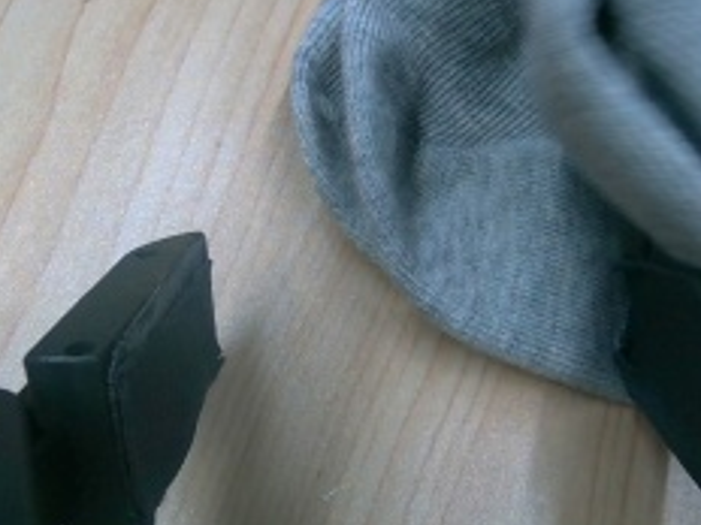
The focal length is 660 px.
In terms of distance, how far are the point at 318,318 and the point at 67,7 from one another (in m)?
0.089

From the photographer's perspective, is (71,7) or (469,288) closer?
(469,288)

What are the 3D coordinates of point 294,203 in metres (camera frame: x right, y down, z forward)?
(-0.010, -0.010, 0.119)

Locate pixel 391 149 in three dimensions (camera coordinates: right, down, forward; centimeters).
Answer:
(0.6, -1.8, 10.3)

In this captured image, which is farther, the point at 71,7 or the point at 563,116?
the point at 71,7

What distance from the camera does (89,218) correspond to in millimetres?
118

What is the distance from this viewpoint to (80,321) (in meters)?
0.071

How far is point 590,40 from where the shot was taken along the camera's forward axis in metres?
0.080

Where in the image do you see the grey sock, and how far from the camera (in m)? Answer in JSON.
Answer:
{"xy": [645, 128], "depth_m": 0.079}

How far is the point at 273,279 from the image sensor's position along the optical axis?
11.2cm

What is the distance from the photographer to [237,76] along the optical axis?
13.2 cm

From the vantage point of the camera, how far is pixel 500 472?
0.315 ft

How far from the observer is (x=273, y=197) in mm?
119

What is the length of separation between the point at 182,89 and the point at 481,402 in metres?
0.083

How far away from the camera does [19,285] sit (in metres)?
0.112

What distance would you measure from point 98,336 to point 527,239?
0.208ft

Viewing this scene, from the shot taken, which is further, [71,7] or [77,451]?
[71,7]

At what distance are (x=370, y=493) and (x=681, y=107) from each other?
0.067 meters
